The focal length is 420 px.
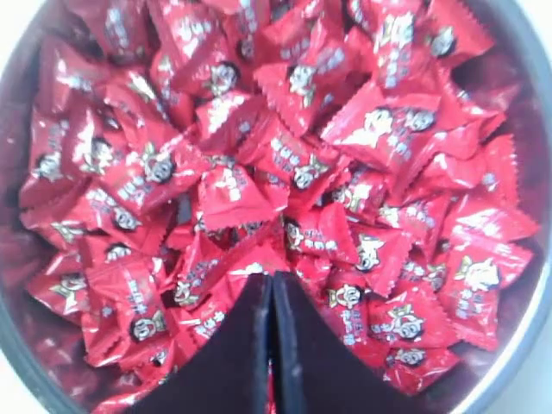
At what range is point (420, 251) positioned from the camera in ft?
0.611

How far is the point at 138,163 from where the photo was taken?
0.165 meters

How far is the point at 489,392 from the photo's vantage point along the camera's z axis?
0.165 metres

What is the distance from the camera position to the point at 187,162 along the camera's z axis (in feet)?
0.548

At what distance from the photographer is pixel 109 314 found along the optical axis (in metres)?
0.183

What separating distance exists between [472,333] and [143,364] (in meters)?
0.137

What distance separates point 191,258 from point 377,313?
0.084 m

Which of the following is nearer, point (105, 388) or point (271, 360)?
point (271, 360)

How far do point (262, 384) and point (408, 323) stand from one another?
13.2 cm

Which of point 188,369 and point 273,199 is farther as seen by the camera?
point 273,199

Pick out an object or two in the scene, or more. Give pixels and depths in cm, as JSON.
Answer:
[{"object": "red candy", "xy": [256, 261], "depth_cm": 17.2}, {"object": "bowl", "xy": [19, 341], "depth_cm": 16.5}]

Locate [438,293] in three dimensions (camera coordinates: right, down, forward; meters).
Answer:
(0.069, 0.044, 0.181)

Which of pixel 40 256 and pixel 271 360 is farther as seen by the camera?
pixel 40 256

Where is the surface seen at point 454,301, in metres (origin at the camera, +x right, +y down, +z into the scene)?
(0.074, 0.046, 0.175)

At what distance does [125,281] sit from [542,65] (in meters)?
0.186

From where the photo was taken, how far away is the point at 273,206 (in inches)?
6.70

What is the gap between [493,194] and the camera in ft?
0.593

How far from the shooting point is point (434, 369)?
17.8cm
